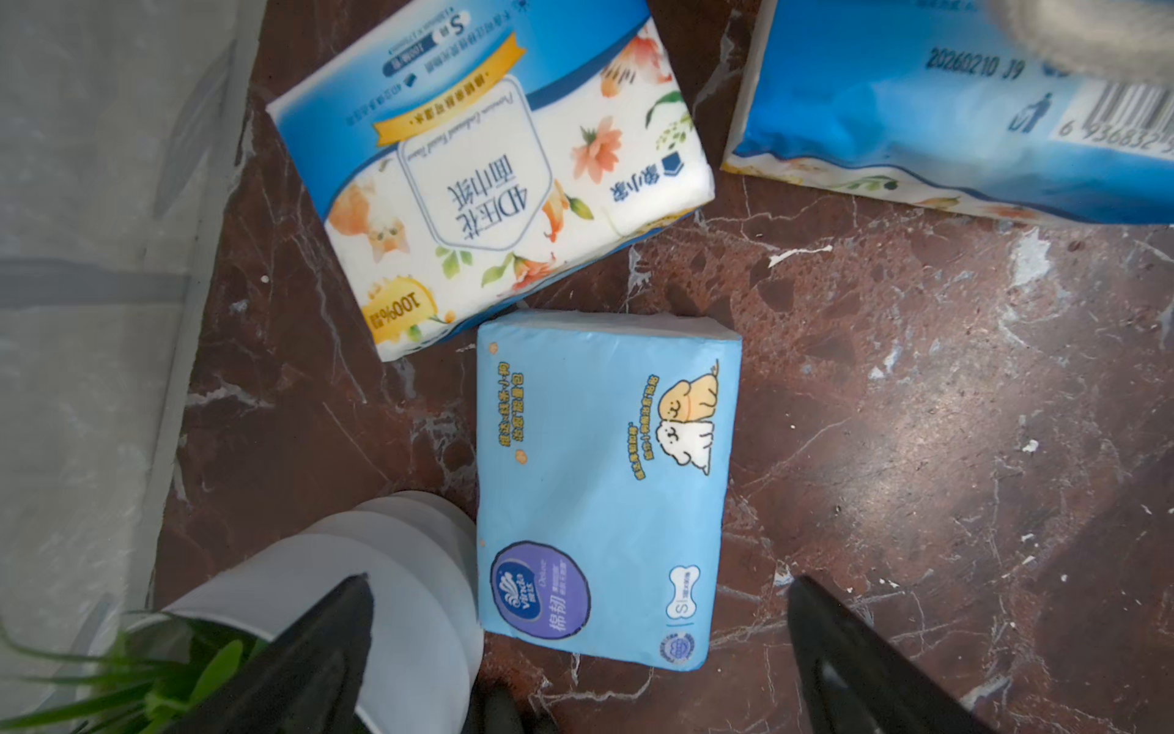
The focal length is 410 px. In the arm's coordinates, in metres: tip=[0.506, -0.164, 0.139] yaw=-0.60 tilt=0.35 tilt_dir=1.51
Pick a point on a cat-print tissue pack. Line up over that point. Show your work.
Cat-print tissue pack: at (491, 139)
Spot straight below the gripper: (616, 477)
Error right in the picture: about -0.038 m
Error up in the picture: about 0.109 m
Picture right, in the arm's axes = (cos(yaw), sin(yaw)) = (cos(-0.60), sin(-0.60)) = (0.825, -0.565)
Picture up, in the arm's axes = (-sin(yaw), cos(yaw)) = (0.565, 0.825)
Move = error right * picture right + error up * picture up = -0.038 * (0.825, -0.565) + 0.109 * (0.565, 0.825) = (0.030, 0.111) m
New position = tip + move = (0.506, -0.164) + (0.030, 0.111) = (0.536, -0.053) m
Length of the move = sqrt(0.030^2 + 0.111^2) = 0.115 m
Lined up before moving (within 0.02 m)? 0.115 >= 0.02, so no
